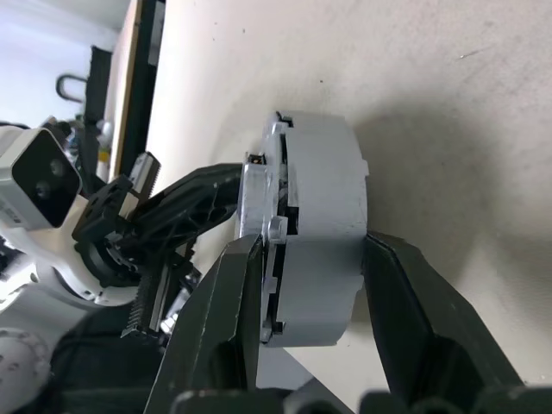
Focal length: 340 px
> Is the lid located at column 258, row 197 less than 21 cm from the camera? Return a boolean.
True
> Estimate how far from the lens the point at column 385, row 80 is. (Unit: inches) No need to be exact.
5 in.
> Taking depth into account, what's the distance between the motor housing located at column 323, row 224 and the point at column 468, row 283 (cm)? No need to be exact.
5 cm.
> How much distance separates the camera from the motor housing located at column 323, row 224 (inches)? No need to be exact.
4 in.
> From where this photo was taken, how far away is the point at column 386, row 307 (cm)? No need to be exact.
8 cm.
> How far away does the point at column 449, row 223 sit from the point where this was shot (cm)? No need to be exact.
10 cm.
